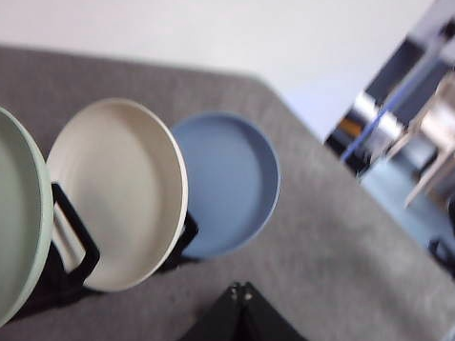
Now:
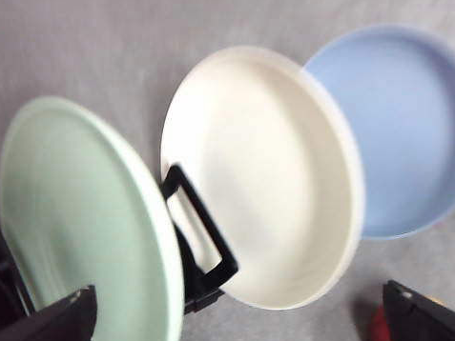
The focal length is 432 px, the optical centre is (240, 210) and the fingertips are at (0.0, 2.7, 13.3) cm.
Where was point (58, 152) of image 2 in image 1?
out of view
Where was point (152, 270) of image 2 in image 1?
[30, 222]
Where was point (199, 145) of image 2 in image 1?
[75, 174]
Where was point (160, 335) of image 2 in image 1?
[25, 272]
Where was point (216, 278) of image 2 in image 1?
[79, 274]
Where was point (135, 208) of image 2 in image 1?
[22, 178]
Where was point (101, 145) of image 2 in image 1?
[0, 135]
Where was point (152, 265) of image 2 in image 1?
[31, 217]
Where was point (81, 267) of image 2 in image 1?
out of view
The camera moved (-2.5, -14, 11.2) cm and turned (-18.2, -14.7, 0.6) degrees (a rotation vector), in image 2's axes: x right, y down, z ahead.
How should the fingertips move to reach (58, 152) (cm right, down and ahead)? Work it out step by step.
Match in image 1: out of view, so can't triangulate
Depth ≈ 28.6 cm
Right of the camera = (x - centre x) · depth / focal length = (58 - 240) · 28.6 / 432 = -12.0 cm
Down from the camera = (y - centre y) · depth / focal length = (152 - 210) · 28.6 / 432 = -3.8 cm
From the fingertips = (right, down, depth) - fingertips = (-12.0, -3.8, 28.6) - (0.0, 2.7, 13.3) = (-12.0, -6.5, 15.3) cm
Between the fingers? no
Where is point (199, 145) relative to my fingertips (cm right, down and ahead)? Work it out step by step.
Match in image 1: (75, 174)
Lens distortion: small
With the camera's turn undone = (75, 174) rotated by (18.2, 14.7, -0.6) degrees = (185, 35)
Parallax in y = 35 - 145 = -110 px
Pixels from centre = 35 - 210 = -175 px
Depth = (focal length · move down - pixels from centre · move ahead) / parallax = (432 · (-14) - (-175) · 11.2) / (-110) = (-6048 - (-1960)) / (-110) = -4088 / (-110) = 37.2 cm
Right of the camera = (x - centre x) · depth / focal length = (199 - 240) · 37.2 / 432 = -3.5 cm
Down from the camera = (y - centre y) · depth / focal length = (145 - 210) · 37.2 / 432 = -5.6 cm
From the fingertips = (right, down, depth) - fingertips = (-3.5, -5.6, 37.2) - (0.0, 2.7, 13.3) = (-3.5, -8.3, 23.9) cm
Between the fingers? no
